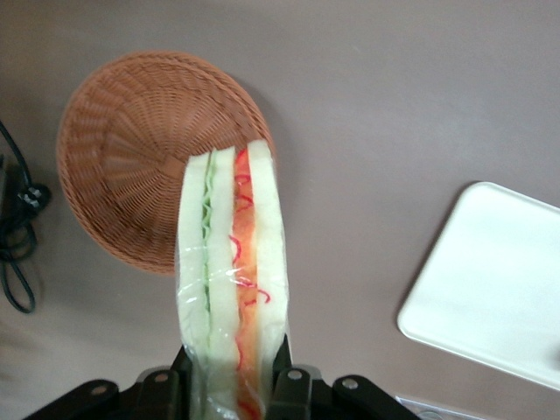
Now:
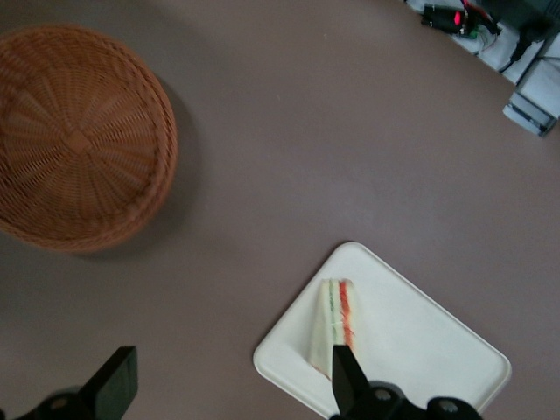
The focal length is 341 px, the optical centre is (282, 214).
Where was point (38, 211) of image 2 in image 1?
[161, 242]
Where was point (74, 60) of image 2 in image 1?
[143, 87]
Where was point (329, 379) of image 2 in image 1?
[482, 326]
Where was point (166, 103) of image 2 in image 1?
[248, 100]
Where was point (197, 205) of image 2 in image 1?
[302, 192]
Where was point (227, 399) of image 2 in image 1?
[382, 366]
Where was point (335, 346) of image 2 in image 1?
on the gripper
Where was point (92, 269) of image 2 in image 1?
hidden
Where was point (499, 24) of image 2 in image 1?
out of view
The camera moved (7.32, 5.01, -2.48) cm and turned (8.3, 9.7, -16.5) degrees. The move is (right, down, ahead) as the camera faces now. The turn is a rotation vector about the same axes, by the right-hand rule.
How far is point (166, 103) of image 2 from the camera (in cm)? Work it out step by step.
Same point in image 1: (248, 100)
Lens distortion: small
Corrected for the turn = (248, 100) rotated by (-8.3, -9.7, 16.5) degrees = (218, 137)
Parallax in x = 218 - 166 = 52 px
Pixels from centre = 218 - 282 = -64 px
Depth = (focal length * move right - pixels from centre * move ahead) / parallax = (341 * 7.32 - (-64) * (-2.48)) / 52 = (2496.12 - 158.72) / 52 = 2337.4 / 52 = 45.0 cm
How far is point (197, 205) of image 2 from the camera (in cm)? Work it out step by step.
Same point in image 1: (302, 192)
Lens distortion: small
Corrected for the turn = (302, 192) rotated by (-8.3, -9.7, 16.5) degrees = (243, 239)
Parallax in x = 243 - 197 = 46 px
Pixels from centre = 243 - 282 = -39 px
Depth = (focal length * move right - pixels from centre * move ahead) / parallax = (341 * 7.32 - (-39) * (-2.48)) / 46 = (2496.12 - 96.72) / 46 = 2399.4 / 46 = 52.2 cm
